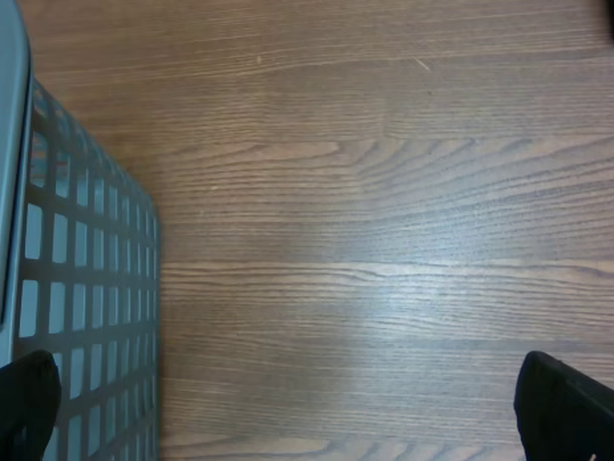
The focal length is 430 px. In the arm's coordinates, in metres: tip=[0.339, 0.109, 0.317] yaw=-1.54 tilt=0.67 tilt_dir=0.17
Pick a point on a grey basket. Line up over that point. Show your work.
Grey basket: at (5, 221)
Going straight down, the gripper lands at: (316, 327)
Offset right in the image ≈ -0.106 m
Offset up in the image ≈ 0.045 m
Image right, in the arm's axes = (cos(yaw), sin(yaw)) = (cos(-1.54), sin(-1.54)) = (0.031, -1.000)
Image up, in the arm's axes = (-sin(yaw), cos(yaw)) = (1.000, 0.031)
Move = offset right × image right + offset up × image up = -0.106 × (0.031, -1.000) + 0.045 × (1.000, 0.031) = (0.042, 0.107) m
New position = tip + move = (0.339, 0.109) + (0.042, 0.107) = (0.381, 0.216) m
Length of the move = √(0.042² + 0.107²) = 0.115 m
Lined up before moving (within 0.02 m)? 0.115 ≥ 0.02, so no
